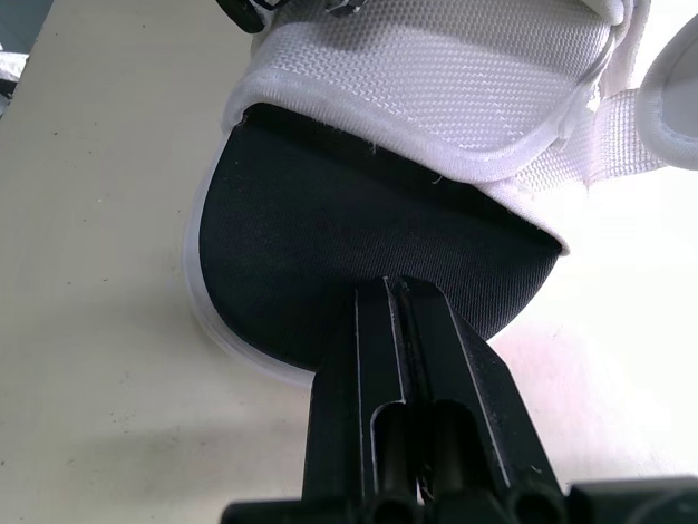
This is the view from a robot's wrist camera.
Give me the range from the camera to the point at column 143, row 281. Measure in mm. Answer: 112 mm.
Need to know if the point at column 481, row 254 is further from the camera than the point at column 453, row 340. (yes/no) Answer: Yes.
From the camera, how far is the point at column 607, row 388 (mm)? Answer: 115 mm.
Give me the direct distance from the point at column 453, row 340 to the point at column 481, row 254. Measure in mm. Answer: 43 mm.
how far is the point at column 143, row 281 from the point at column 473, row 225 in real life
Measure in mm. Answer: 85 mm.
